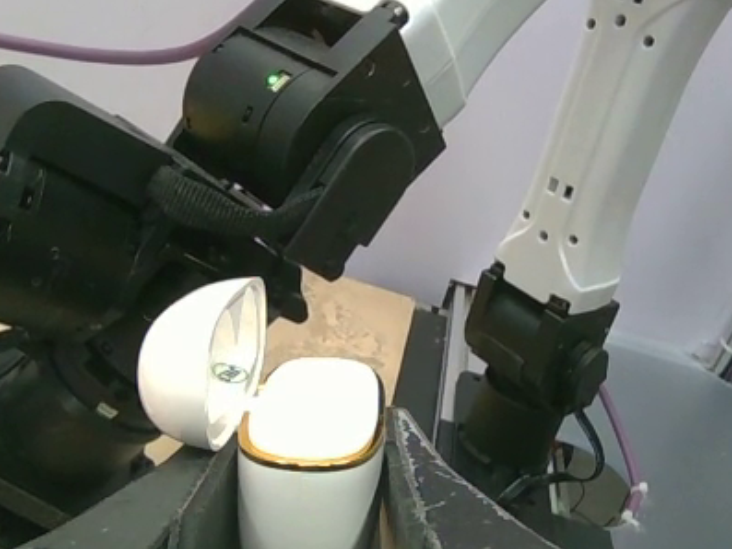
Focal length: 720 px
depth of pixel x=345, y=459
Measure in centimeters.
~10.3 centimeters
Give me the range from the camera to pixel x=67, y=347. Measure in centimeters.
~21.7 centimeters
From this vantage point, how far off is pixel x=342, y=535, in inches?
~4.1 inches
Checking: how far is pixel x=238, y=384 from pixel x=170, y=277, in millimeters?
~113 millimeters
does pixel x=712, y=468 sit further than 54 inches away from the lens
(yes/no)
no
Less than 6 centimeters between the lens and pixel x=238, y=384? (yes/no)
no
